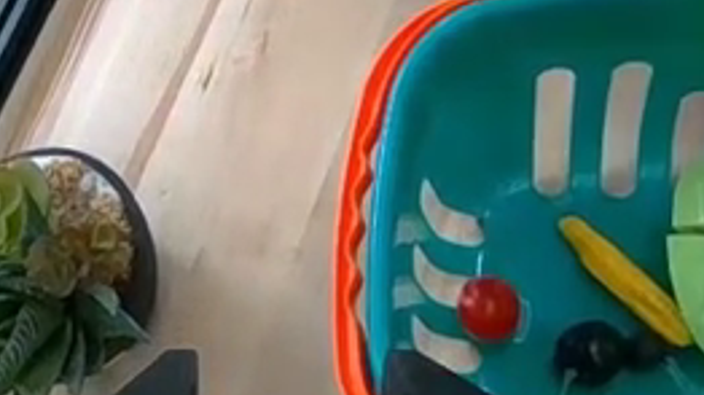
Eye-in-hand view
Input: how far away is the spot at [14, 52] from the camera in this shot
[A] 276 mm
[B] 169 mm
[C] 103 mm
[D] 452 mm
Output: D
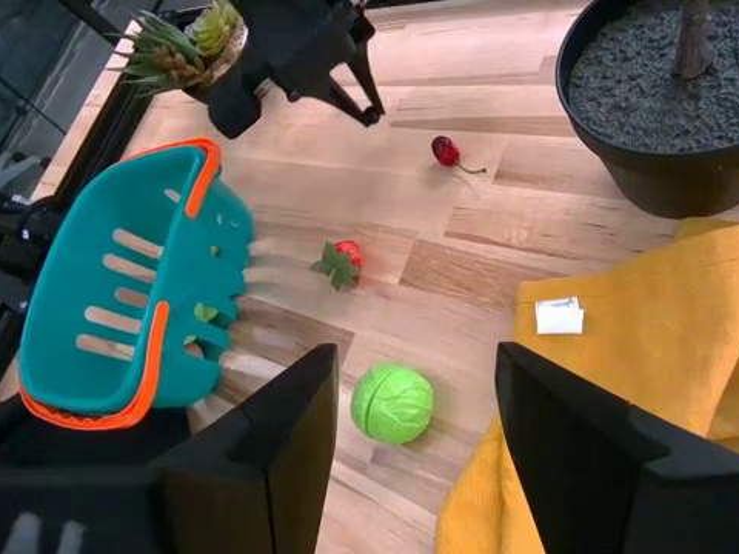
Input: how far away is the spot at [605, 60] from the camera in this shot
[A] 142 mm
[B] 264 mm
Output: B
